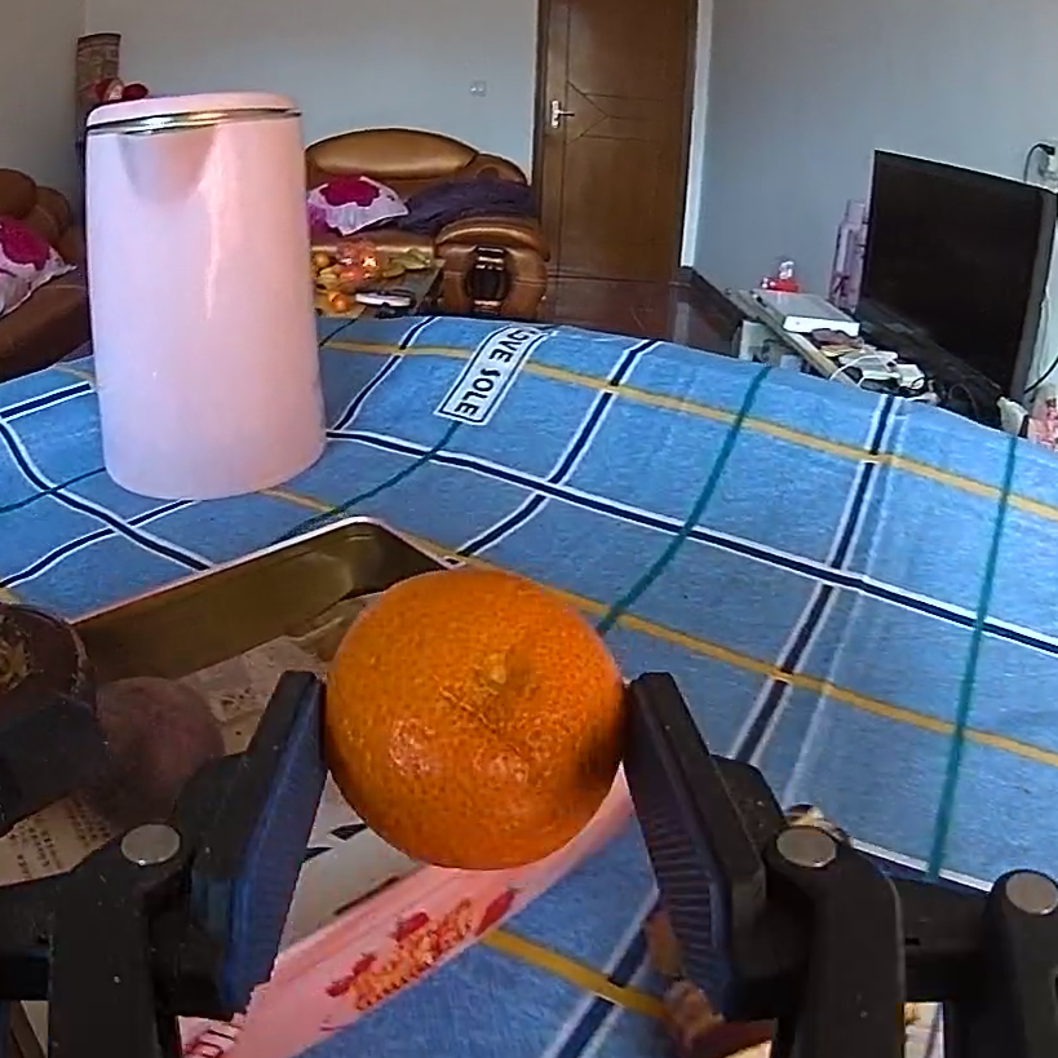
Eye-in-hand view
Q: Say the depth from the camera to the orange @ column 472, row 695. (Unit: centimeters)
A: 10.4
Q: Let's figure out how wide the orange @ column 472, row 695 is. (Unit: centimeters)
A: 4.2
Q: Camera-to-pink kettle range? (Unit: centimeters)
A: 36.8
